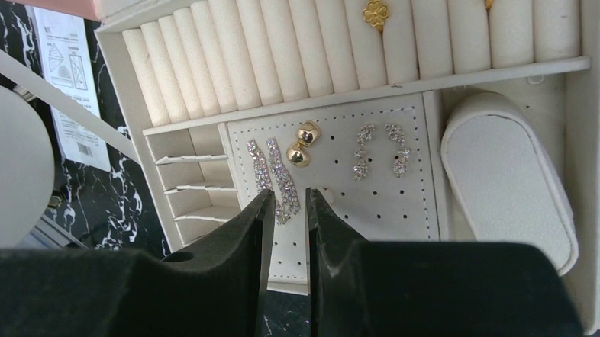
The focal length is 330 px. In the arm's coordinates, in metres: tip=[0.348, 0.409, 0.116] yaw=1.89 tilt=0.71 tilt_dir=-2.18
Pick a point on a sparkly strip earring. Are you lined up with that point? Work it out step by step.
Sparkly strip earring: at (364, 136)
Spot straight below the gripper: (308, 180)
Offset right in the image ~ 0.027 m
Offset up in the image ~ 0.026 m
Image right, in the arm's axes = (cos(yaw), sin(yaw)) = (cos(1.89), sin(1.89)) = (-0.314, 0.949)
Image up, in the arm's axes = (-sin(yaw), cos(yaw)) = (-0.949, -0.314)
Move = offset right * image right + offset up * image up = 0.027 * (-0.314, 0.949) + 0.026 * (-0.949, -0.314) = (-0.033, 0.017) m
New position = tip + move = (0.348, 0.409) + (-0.033, 0.017) = (0.315, 0.426) m
Distance to move = sqrt((-0.033)**2 + 0.017**2) = 0.037 m
Lined up (within 0.02 m)? 0.037 >= 0.02, so no
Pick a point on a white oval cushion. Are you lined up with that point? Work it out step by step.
White oval cushion: at (503, 177)
Spot straight below the gripper: (308, 180)
Offset right in the image ~ 0.082 m
Offset up in the image ~ 0.019 m
Image right, in the arm's axes = (cos(yaw), sin(yaw)) = (cos(1.89), sin(1.89)) = (-0.314, 0.949)
Image up, in the arm's axes = (-sin(yaw), cos(yaw)) = (-0.949, -0.314)
Move = offset right * image right + offset up * image up = 0.082 * (-0.314, 0.949) + 0.019 * (-0.949, -0.314) = (-0.044, 0.072) m
New position = tip + move = (0.348, 0.409) + (-0.044, 0.072) = (0.304, 0.481) m
Distance to move = sqrt((-0.044)**2 + 0.072**2) = 0.084 m
Lined up (within 0.02 m)? 0.084 >= 0.02, so no
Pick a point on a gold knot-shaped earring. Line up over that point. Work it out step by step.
Gold knot-shaped earring: at (308, 135)
Spot straight below the gripper: (308, 180)
Offset right in the image ~ 0.001 m
Offset up in the image ~ 0.024 m
Image right, in the arm's axes = (cos(yaw), sin(yaw)) = (cos(1.89), sin(1.89)) = (-0.314, 0.949)
Image up, in the arm's axes = (-sin(yaw), cos(yaw)) = (-0.949, -0.314)
Move = offset right * image right + offset up * image up = 0.001 * (-0.314, 0.949) + 0.024 * (-0.949, -0.314) = (-0.023, -0.007) m
New position = tip + move = (0.348, 0.409) + (-0.023, -0.007) = (0.325, 0.402) m
Distance to move = sqrt((-0.023)**2 + (-0.007)**2) = 0.024 m
Lined up before the move (within 0.02 m)? 0.024 >= 0.02, so no
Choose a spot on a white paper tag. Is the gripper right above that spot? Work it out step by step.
White paper tag: at (67, 72)
Spot straight below the gripper: (308, 180)
Offset right in the image ~ -0.301 m
Offset up in the image ~ 0.040 m
Image right, in the arm's axes = (cos(yaw), sin(yaw)) = (cos(1.89), sin(1.89)) = (-0.314, 0.949)
Image up, in the arm's axes = (-sin(yaw), cos(yaw)) = (-0.949, -0.314)
Move = offset right * image right + offset up * image up = -0.301 * (-0.314, 0.949) + 0.040 * (-0.949, -0.314) = (0.057, -0.298) m
New position = tip + move = (0.348, 0.409) + (0.057, -0.298) = (0.405, 0.111) m
Distance to move = sqrt(0.057**2 + (-0.298)**2) = 0.303 m
Lined up (within 0.02 m)? 0.303 >= 0.02, so no
